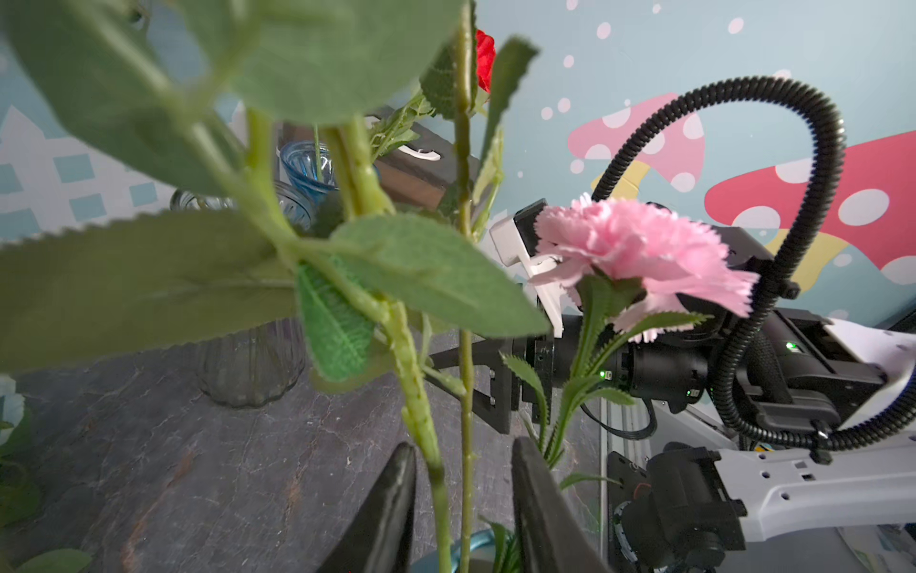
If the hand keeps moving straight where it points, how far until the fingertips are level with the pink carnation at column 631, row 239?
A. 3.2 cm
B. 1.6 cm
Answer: A. 3.2 cm
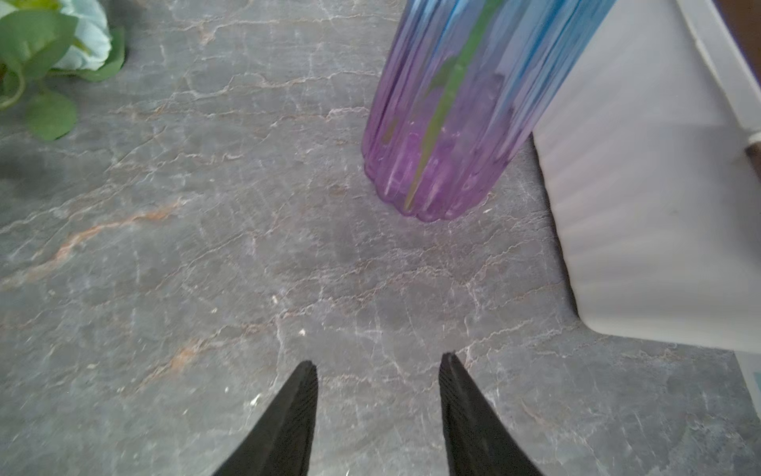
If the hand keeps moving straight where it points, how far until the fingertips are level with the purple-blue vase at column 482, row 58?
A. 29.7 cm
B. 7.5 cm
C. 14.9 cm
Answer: B. 7.5 cm
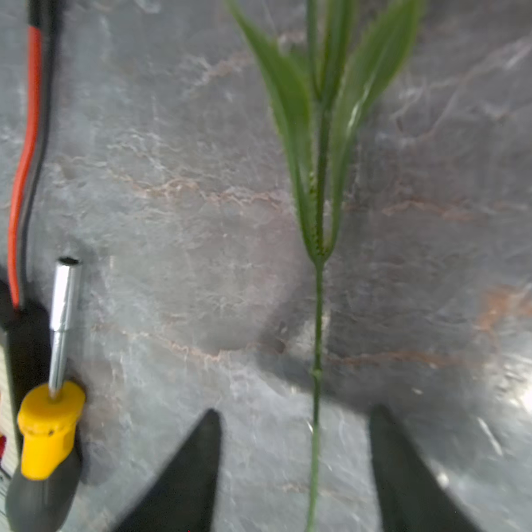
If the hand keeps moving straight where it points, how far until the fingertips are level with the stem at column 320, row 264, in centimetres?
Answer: 1.7 cm
